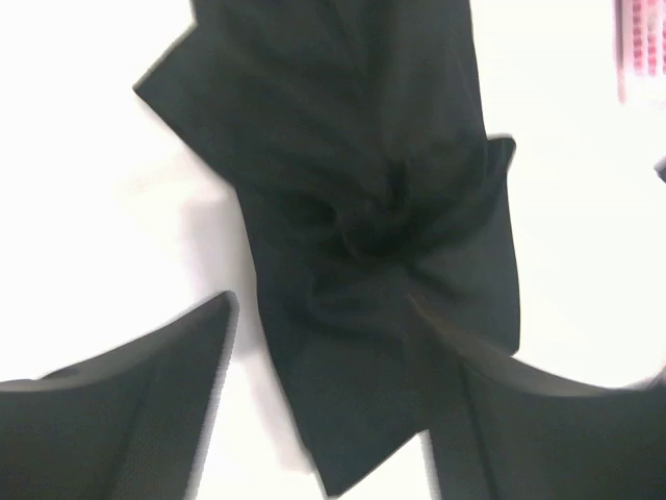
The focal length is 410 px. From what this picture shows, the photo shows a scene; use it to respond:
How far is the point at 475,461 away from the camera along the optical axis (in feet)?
0.245

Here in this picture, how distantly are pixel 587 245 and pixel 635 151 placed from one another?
137 mm

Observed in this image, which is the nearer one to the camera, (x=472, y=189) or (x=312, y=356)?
(x=312, y=356)

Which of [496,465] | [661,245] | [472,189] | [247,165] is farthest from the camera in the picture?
[661,245]

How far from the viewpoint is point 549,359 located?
0.419 meters

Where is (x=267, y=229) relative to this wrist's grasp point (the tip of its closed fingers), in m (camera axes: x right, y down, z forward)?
(-0.031, -0.030, 0.083)

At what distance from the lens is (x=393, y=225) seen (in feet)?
0.875

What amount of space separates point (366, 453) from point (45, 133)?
0.260 m

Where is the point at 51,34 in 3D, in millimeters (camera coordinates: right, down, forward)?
(-124, -97, 179)

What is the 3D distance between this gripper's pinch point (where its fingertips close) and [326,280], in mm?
96

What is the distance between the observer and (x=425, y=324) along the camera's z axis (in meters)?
0.115

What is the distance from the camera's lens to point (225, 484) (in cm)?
24.5

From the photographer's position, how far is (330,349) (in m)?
0.254

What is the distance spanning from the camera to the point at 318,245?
24.1cm

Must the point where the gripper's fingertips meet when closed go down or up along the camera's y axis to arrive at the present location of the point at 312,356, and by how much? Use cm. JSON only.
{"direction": "down", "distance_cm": 4.6}

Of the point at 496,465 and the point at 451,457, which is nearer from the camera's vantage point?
the point at 496,465

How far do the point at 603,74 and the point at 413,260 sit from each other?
0.318 metres

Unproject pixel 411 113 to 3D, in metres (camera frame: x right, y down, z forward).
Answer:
(0.052, -0.093, 0.270)

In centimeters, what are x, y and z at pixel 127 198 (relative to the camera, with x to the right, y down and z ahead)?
(-10.2, -2.7, 20.1)

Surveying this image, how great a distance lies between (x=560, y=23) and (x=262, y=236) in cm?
34.4

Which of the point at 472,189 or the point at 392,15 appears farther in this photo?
the point at 472,189

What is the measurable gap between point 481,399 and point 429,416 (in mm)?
43

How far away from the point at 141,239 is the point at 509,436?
195 mm

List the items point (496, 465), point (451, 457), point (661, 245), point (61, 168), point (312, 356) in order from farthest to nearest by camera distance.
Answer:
point (661, 245) → point (312, 356) → point (61, 168) → point (451, 457) → point (496, 465)

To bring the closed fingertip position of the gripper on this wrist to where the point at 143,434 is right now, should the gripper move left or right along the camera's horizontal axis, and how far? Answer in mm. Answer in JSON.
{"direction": "left", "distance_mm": 32}

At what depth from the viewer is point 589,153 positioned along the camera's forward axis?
16.35 inches

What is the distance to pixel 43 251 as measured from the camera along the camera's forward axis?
0.610 ft
